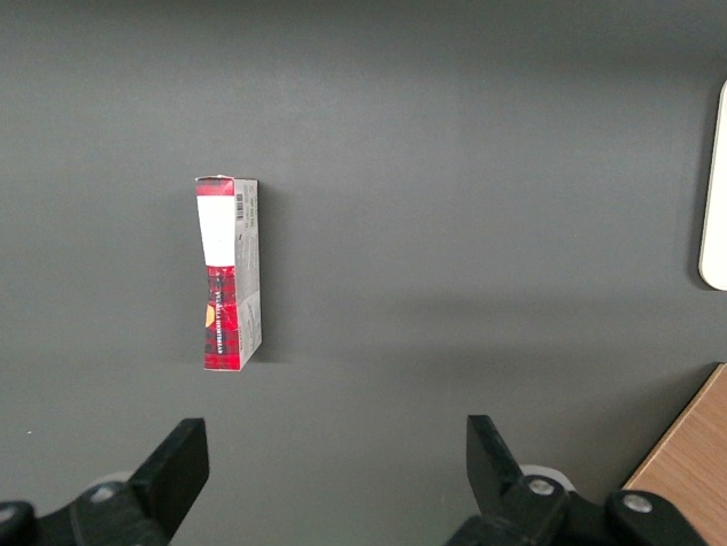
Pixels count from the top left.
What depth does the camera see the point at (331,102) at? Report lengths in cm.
52.1cm
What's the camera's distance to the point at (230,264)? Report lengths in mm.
455mm
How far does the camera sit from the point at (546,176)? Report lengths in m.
0.534m
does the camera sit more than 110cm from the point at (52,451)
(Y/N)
N
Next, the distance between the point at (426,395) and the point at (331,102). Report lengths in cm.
38.7cm
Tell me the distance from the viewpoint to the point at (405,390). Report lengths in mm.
586mm
